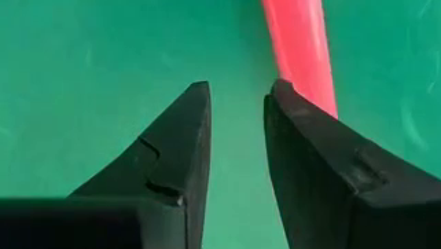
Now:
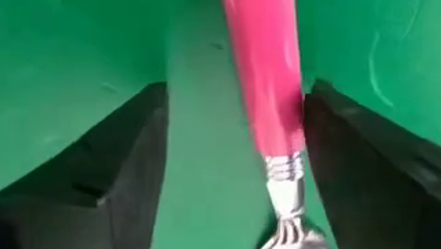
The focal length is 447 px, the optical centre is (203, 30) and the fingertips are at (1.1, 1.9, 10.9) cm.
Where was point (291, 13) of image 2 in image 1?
[324, 57]
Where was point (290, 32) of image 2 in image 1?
[322, 71]
